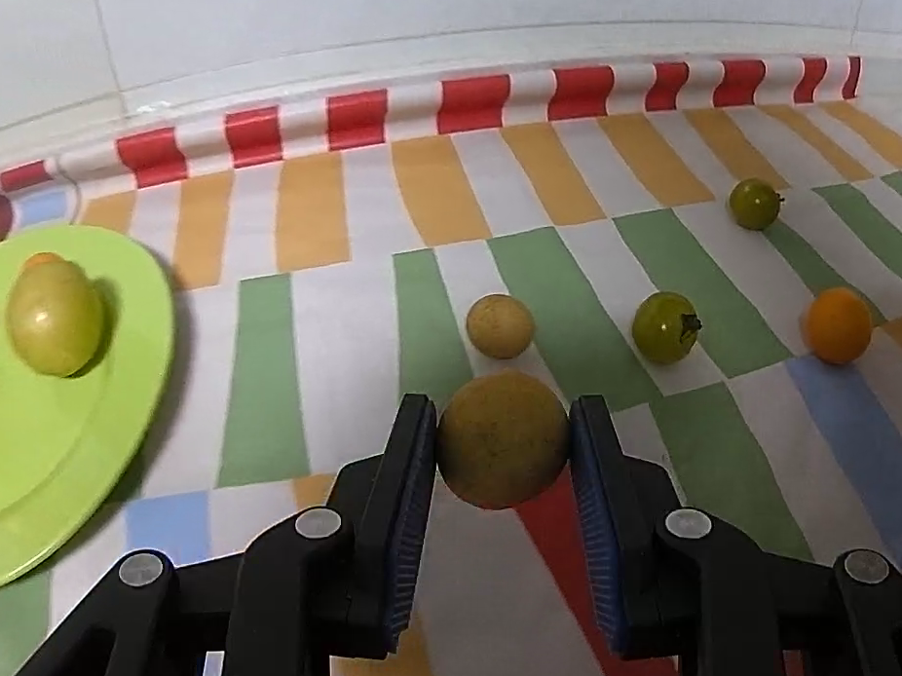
The striped cloth — depth? No need to be exact.
24 cm
Does the small tan ball fit in 6 cm of space side to side? Reply YES or NO.
YES
How far into the scene is the little orange, counting from the camera? No need to be exact.
23 cm
As seen in the photo, which lies farther from the camera: the small tan ball or the dull yellowish round fruit?
the small tan ball
